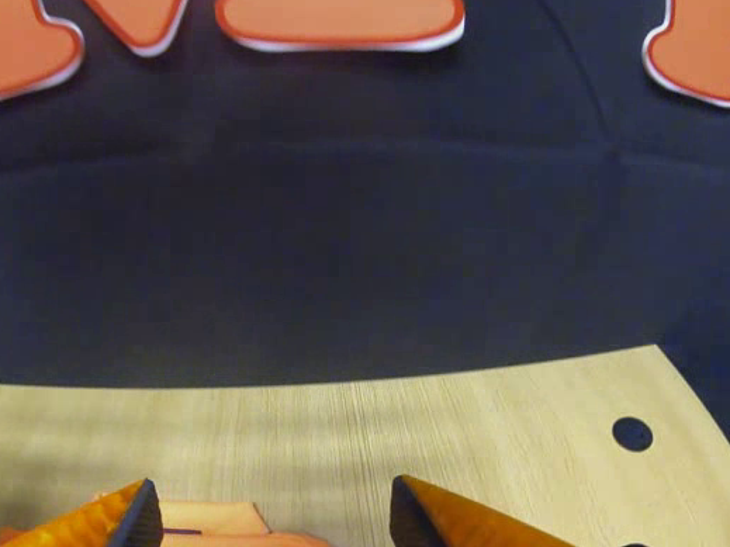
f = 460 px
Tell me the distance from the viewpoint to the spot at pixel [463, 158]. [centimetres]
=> ~33.7 centimetres
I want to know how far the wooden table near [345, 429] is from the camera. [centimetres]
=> ~42.4 centimetres
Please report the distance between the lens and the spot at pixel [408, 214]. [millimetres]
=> ~363 millimetres
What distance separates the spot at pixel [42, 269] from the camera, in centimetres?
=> ~33.2 centimetres
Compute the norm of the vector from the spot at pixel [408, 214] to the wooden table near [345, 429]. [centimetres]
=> ~24.4 centimetres
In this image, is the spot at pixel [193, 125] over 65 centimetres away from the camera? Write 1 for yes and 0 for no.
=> 0
